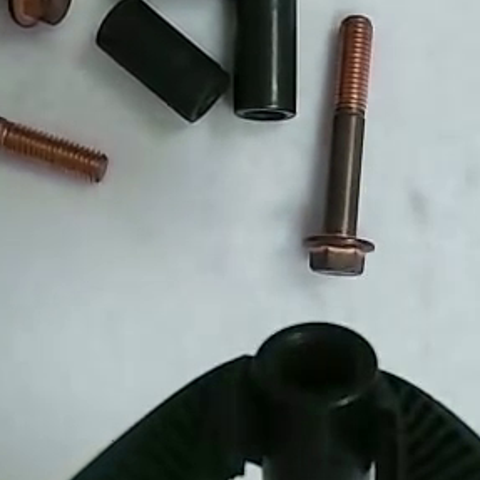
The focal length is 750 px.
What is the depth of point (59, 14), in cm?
20.7
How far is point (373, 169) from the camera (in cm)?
22.2
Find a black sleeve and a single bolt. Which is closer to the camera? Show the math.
Black sleeve: pixel (316, 474), depth ≈ 12.1 cm
Single bolt: pixel (348, 148), depth ≈ 21.3 cm
Compare the depths: 12.1 < 21.3
Answer: black sleeve
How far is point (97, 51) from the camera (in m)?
0.22
